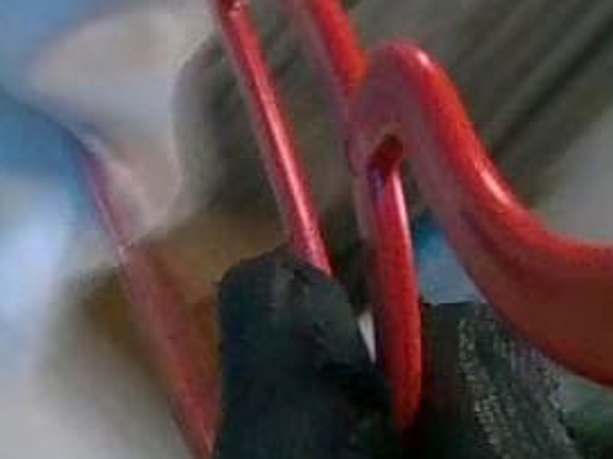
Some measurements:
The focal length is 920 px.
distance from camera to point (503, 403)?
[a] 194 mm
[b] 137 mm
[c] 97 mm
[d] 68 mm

[d]

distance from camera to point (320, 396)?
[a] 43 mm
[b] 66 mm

[b]

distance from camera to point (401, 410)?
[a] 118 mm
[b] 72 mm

[b]

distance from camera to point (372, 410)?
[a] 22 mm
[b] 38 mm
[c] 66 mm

[c]

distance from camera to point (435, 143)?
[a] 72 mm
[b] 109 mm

[a]

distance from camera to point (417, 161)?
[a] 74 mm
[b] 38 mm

[a]

